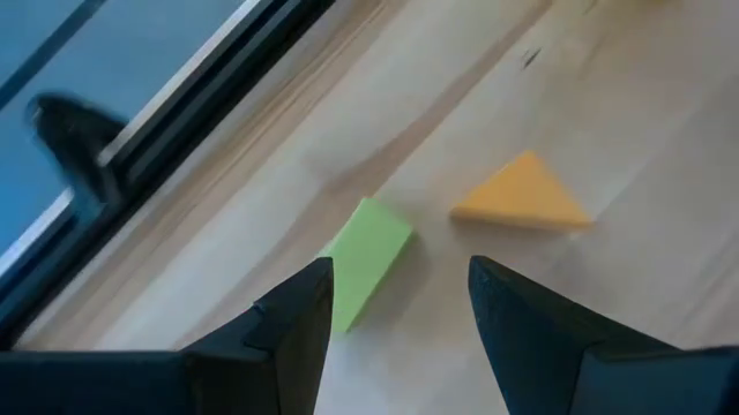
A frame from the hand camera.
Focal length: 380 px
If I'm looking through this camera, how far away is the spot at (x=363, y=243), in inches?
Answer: In this image, the depth of the spot at (x=363, y=243) is roughly 7.2 inches.
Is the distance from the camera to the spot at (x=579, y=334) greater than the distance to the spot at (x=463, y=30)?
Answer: no
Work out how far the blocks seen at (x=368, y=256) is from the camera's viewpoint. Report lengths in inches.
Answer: In this image, the depth of the blocks seen at (x=368, y=256) is roughly 7.1 inches.
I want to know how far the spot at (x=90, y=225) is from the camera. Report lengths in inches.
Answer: The depth of the spot at (x=90, y=225) is 8.1 inches.
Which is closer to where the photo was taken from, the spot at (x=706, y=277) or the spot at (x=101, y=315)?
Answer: Out of the spot at (x=706, y=277) and the spot at (x=101, y=315), closest to the camera is the spot at (x=706, y=277).
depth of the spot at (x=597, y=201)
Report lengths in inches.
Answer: Looking through the camera, the spot at (x=597, y=201) is about 7.1 inches away.
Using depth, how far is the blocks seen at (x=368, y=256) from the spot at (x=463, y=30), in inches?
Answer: distance from the blocks seen at (x=368, y=256) to the spot at (x=463, y=30) is roughly 5.3 inches
